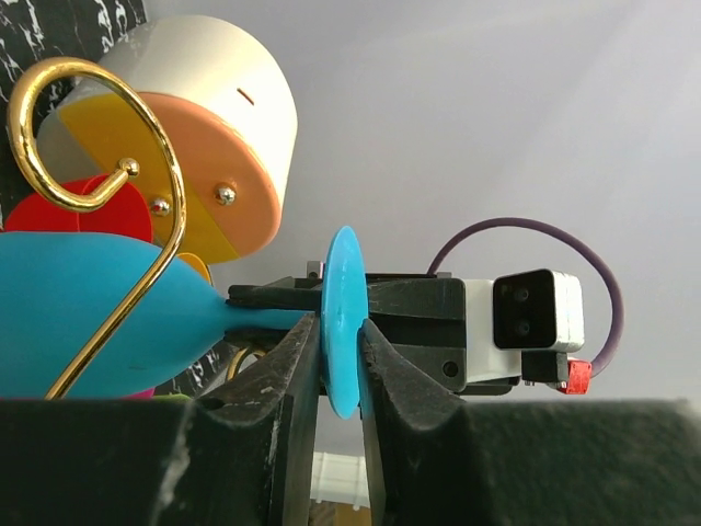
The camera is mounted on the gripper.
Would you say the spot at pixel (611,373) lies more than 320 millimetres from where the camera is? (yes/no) Yes
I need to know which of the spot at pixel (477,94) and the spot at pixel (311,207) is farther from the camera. The spot at pixel (311,207)
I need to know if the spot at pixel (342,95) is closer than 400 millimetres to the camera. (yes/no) No
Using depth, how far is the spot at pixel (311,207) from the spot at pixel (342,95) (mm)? 187 millimetres
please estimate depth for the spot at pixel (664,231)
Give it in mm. 610 millimetres
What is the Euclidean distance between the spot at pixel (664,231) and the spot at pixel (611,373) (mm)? 242 millimetres
